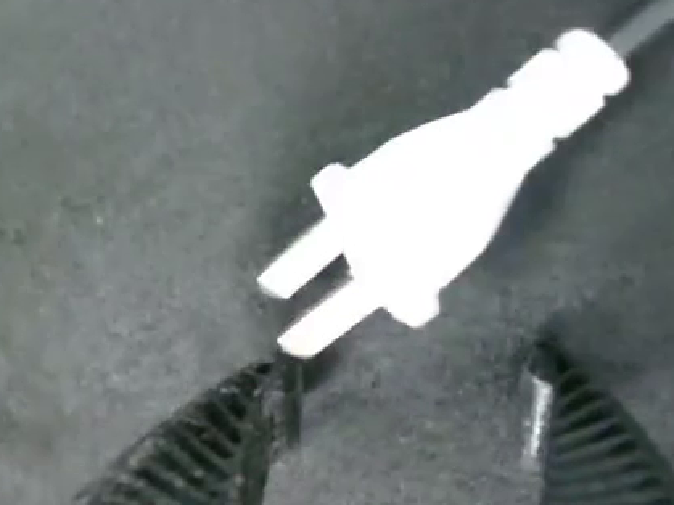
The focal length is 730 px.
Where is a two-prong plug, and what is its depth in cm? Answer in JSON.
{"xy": [435, 208], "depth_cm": 9.4}
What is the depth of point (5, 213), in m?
0.111
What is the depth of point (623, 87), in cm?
9.7
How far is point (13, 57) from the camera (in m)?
0.100
